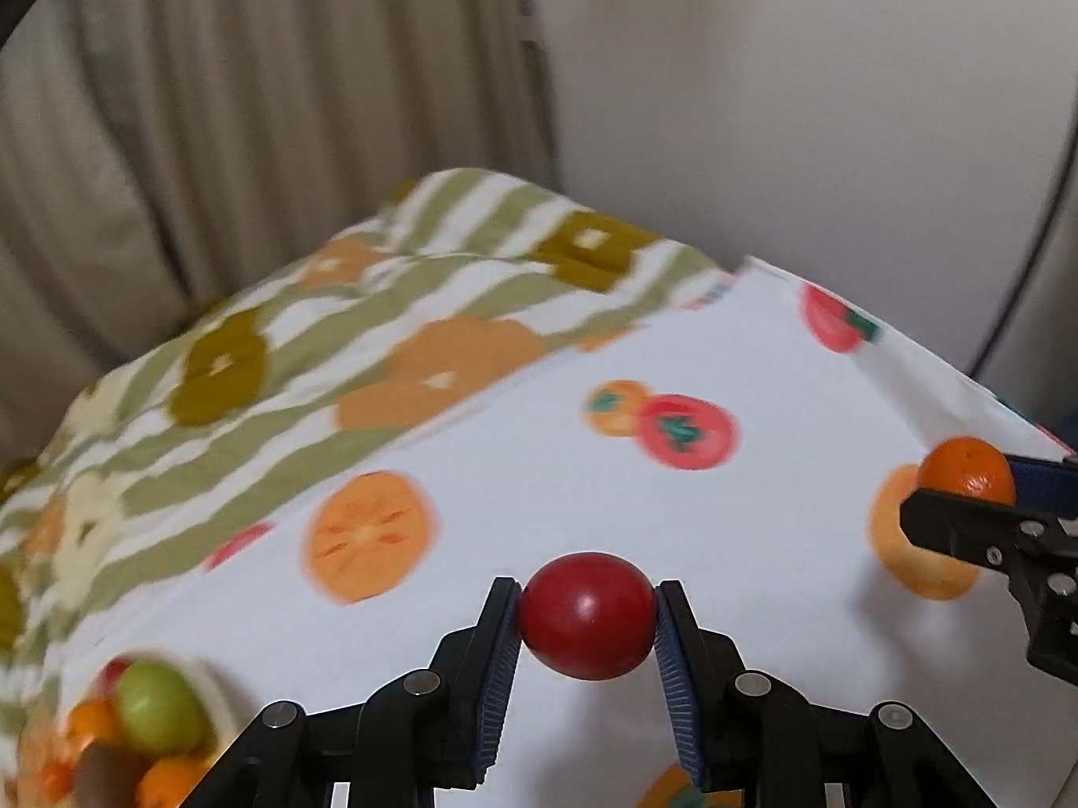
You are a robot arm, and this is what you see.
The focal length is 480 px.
Operator: Edge to edge, how wide is the red tomato at (589, 607)?
1. 1.7cm 2. 0.9cm 3. 3.2cm 4. 5.9cm
Robot: 3. 3.2cm
Operator: The red tomato at (589, 607) is how far from the camera?
1. 42.5cm 2. 21.0cm 3. 10.3cm 4. 5.1cm
Robot: 3. 10.3cm
